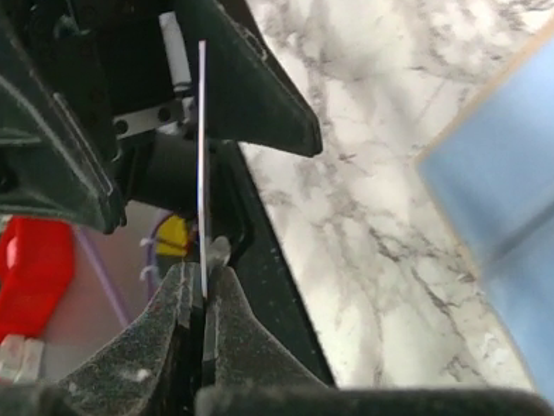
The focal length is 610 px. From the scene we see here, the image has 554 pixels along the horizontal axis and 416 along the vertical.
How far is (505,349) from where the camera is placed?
258 millimetres

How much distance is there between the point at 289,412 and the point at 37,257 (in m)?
0.809

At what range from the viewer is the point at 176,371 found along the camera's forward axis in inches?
3.24

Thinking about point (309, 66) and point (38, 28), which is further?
point (309, 66)

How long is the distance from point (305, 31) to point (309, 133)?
278 mm

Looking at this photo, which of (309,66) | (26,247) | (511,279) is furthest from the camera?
(26,247)

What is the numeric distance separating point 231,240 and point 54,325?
0.447 meters

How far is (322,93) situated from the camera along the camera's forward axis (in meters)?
0.416

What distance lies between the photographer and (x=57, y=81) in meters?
0.213

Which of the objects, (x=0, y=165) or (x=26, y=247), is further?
(x=26, y=247)

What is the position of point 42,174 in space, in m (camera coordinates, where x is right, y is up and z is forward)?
(-0.073, 0.011, 0.186)

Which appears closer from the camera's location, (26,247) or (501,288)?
(501,288)

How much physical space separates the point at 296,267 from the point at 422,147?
11.3cm

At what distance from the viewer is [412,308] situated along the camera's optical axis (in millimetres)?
304

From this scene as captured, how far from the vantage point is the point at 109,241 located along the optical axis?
688mm

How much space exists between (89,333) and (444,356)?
1.605ft

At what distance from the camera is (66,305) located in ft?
2.515

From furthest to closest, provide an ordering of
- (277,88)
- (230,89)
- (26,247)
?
(26,247)
(230,89)
(277,88)

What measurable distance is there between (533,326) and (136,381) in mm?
201

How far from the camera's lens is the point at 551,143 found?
0.856 ft

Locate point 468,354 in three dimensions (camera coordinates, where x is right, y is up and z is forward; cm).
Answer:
(8.2, -6.3, 27.2)

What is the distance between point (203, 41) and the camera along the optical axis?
0.225 meters

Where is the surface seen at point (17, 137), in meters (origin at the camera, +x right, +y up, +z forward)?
(-0.080, 0.022, 0.182)
